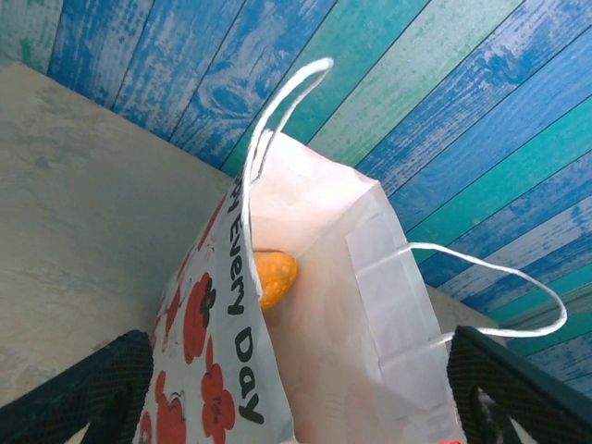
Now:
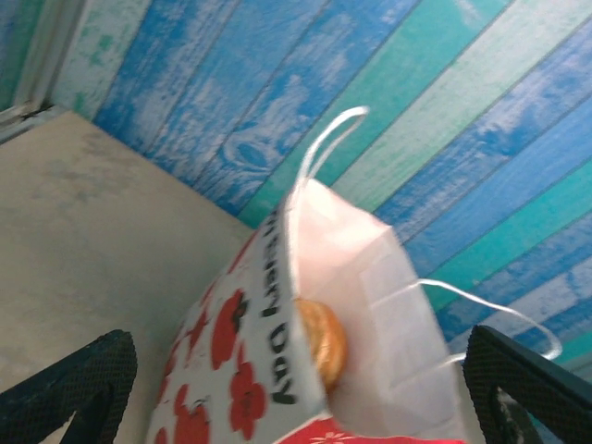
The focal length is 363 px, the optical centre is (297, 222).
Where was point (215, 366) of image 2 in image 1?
[187, 359]
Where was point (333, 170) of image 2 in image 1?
[321, 112]
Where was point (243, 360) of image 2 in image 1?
[213, 360]
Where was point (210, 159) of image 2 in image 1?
[184, 108]
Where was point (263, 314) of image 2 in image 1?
[229, 310]
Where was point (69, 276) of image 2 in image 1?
[38, 254]
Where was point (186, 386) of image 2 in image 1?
[164, 373]
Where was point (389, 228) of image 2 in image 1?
[377, 182]
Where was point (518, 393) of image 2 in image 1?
on the gripper
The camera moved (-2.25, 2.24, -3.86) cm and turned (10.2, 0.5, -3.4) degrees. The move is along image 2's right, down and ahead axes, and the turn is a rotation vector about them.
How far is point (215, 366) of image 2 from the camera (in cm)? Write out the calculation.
Match in image 1: (187, 359)
Lens distortion: small
Corrected for the turn = (187, 359) rotated by (-10.2, -0.5, 3.4) degrees = (163, 432)
Disparity in y = 432 - 366 = 66 px
Pixels from centre = 432 - 222 = 210 px
Depth = (focal length * move down - pixels from centre * move ahead) / disparity = (363 * 2.24 - 210 * (-3.86)) / 66 = (813.12 - (-810.6)) / 66 = 1623.72 / 66 = 24.6 cm
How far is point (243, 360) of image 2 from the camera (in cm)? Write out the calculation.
Match in image 1: (213, 360)
Lens distortion: small
Corrected for the turn = (213, 360) rotated by (-10.2, -0.5, 3.4) degrees = (191, 435)
Disparity in y = 435 - 360 = 75 px
Pixels from centre = 435 - 222 = 213 px
Depth = (focal length * move down - pixels from centre * move ahead) / disparity = (363 * 2.24 - 213 * (-3.86)) / 75 = (813.12 - (-822.18)) / 75 = 1635.3 / 75 = 21.8 cm
